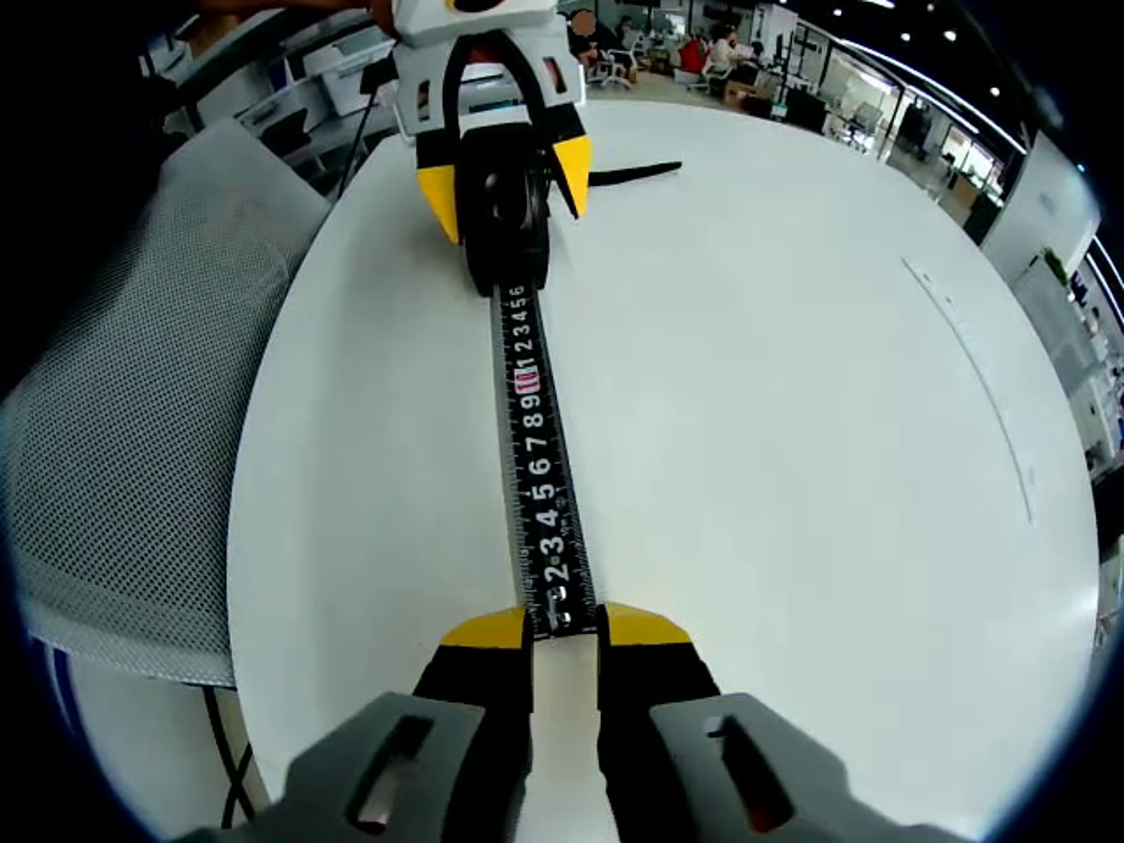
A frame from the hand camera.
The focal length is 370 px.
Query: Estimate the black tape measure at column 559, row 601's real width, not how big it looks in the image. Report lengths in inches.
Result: 1.0 inches
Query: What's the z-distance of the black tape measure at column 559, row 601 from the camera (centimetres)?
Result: 11.5 centimetres
